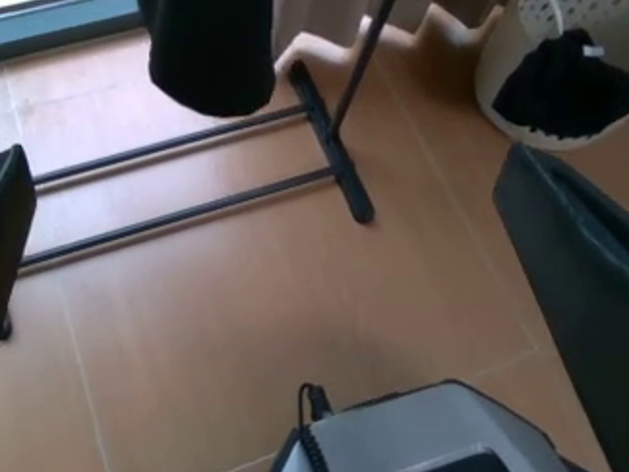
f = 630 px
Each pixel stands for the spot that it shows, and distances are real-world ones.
* **measured distance pixel (72, 320) to pixel (84, 320):** 20 mm
* **d(pixel (31, 318), pixel (399, 451)):** 654 mm
* **pixel (424, 236) distance from lens:** 1319 mm
* **pixel (72, 320) z-depth:** 1094 mm
* **closest to lens, pixel (31, 318) or pixel (517, 360):** Pixel (31, 318)
